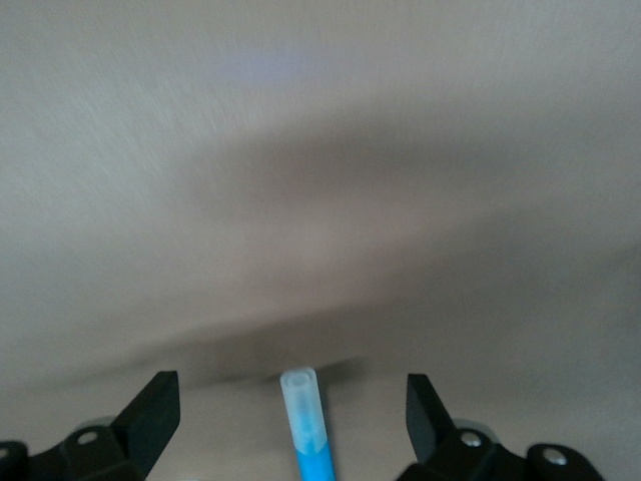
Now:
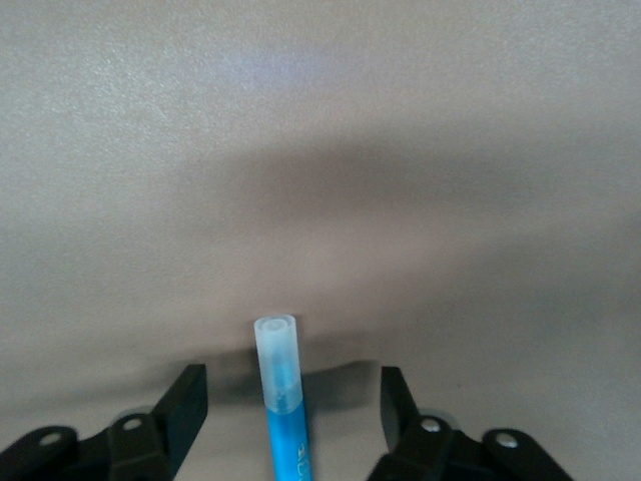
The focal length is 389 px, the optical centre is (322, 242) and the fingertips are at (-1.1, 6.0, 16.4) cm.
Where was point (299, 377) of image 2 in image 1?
[322, 421]
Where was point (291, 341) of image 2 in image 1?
[314, 392]
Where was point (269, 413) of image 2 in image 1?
[299, 453]
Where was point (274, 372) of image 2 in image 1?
[301, 420]
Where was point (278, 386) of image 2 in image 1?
[306, 432]
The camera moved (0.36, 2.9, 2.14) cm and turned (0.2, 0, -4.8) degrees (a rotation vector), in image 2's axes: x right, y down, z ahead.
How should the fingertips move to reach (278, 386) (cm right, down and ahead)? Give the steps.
In image 1: (306, 432)
Lens distortion: small
With the camera's turn undone = (306, 432) rotated by (-0.2, 0, 4.8) degrees = (290, 432)
Disparity in y = 432 − 386 = 46 px
Pixels from centre = 432 − 242 = 190 px
Depth = (focal length × move down − pixels from centre × move ahead) ÷ disparity = (389 × 2.9 − 190 × 2.14) ÷ 46 = (1128.1 − 406.6) ÷ 46 = 721.5 ÷ 46 = 15.7 cm
Right of the camera = (x − centre x) × depth ÷ focal length = (278 − 322) × 15.7 ÷ 389 = -1.8 cm
Down from the camera = (y − centre y) × depth ÷ focal length = (386 − 242) × 15.7 ÷ 389 = 5.8 cm
Offset = (right, down, depth) − fingertips = (-1.8, 5.8, 15.7) − (-1.1, 6.0, 16.4) = (-0.7, -0.2, -0.7) cm
Between the fingers? yes
